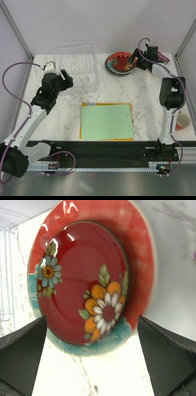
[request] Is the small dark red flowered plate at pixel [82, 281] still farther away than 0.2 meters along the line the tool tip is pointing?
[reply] no
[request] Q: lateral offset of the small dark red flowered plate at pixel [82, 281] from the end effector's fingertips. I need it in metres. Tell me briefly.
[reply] 0.013 meters to the left, approximately.
